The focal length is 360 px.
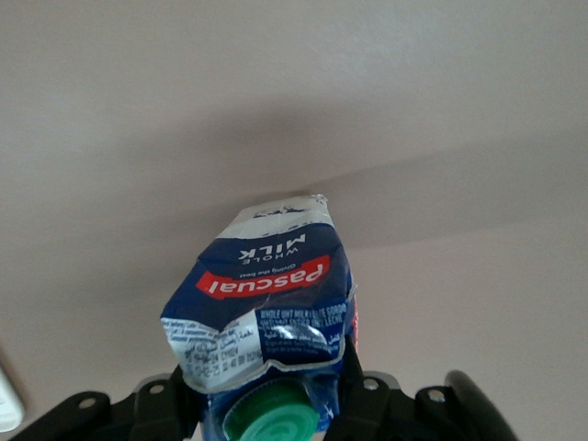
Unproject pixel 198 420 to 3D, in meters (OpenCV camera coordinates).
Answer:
(-0.035, 0.072, 0.128)

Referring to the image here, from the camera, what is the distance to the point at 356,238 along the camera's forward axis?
14.31 inches

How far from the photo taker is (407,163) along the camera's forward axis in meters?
0.332

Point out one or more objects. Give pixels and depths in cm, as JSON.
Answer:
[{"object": "milk", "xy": [266, 303], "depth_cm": 11.3}]

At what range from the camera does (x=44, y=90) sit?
0.328m

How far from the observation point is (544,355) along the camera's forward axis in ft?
1.319

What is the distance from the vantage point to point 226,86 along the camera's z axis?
12.48 inches

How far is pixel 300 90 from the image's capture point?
0.315 metres

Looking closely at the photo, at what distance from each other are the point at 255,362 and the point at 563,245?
37.1 centimetres

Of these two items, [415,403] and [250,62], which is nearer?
[415,403]

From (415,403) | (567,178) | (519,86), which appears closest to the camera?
(415,403)

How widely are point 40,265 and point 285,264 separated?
38.1 centimetres

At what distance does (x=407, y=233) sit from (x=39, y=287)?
41.7 centimetres

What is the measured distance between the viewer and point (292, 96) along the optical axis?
12.48 inches

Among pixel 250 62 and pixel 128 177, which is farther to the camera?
pixel 128 177

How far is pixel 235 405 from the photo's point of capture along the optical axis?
0.362ft

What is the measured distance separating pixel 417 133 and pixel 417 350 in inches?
9.74

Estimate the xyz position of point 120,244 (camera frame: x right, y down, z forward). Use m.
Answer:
(-0.189, 0.025, 0.382)
